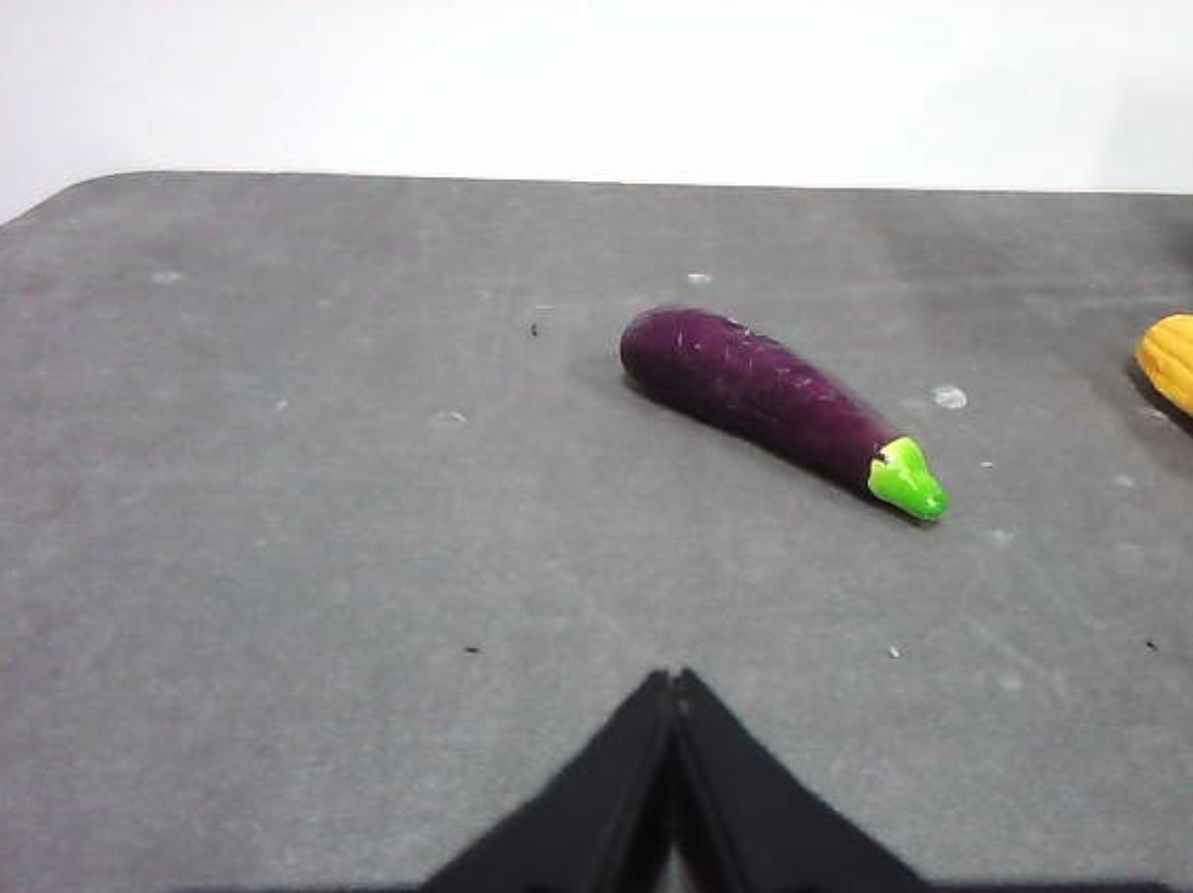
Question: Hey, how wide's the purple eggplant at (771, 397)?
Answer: Just about 4.0 cm.

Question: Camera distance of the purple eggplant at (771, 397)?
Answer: About 38.9 cm.

